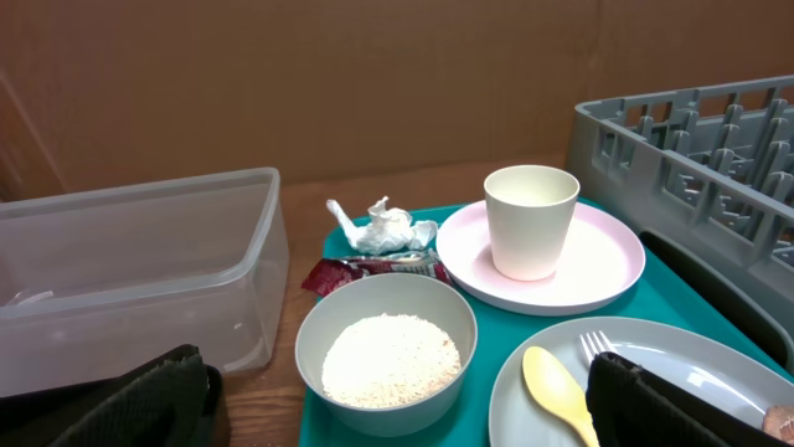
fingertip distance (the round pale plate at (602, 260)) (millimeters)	336
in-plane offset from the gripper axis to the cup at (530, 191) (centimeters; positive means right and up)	[12, -6]
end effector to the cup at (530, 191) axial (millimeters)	268
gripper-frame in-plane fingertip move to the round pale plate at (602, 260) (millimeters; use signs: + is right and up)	[190, -121]
